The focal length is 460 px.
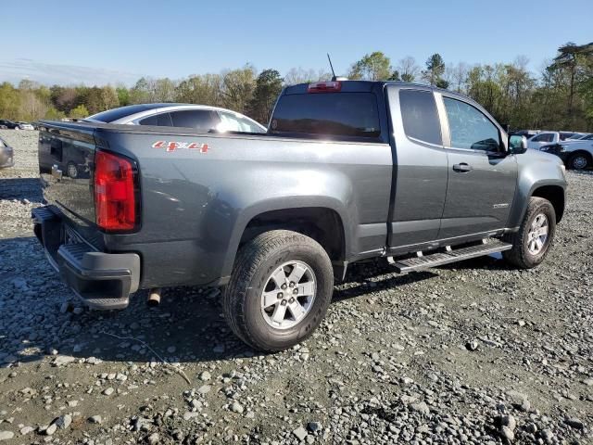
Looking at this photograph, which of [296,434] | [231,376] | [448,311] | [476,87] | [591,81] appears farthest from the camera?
[476,87]

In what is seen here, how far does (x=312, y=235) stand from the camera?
3.79 metres

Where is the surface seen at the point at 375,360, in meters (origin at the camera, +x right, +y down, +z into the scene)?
(0.57, 0.99, 3.31)

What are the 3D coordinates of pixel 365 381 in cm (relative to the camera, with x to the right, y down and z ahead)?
(46, 105, 304)

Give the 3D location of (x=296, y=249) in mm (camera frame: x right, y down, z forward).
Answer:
(-3, 191, 3209)

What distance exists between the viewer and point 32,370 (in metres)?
3.02

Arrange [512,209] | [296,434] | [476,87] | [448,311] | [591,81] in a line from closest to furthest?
[296,434], [448,311], [512,209], [591,81], [476,87]

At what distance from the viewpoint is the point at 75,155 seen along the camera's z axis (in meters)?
3.03

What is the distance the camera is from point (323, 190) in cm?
331

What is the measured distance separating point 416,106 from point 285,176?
172 centimetres

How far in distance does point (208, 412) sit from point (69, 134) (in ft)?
6.59

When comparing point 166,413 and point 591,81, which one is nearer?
point 166,413

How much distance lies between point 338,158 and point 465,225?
1891mm

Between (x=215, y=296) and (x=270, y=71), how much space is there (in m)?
71.5

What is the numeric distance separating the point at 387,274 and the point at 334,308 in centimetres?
123

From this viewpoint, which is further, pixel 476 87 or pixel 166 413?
pixel 476 87

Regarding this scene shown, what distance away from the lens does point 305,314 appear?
3.41m

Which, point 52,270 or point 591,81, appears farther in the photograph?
point 591,81

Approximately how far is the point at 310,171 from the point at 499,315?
233 cm

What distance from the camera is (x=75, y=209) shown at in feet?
10.2

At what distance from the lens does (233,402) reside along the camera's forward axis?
275cm

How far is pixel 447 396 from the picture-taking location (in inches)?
114

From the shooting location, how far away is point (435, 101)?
172 inches
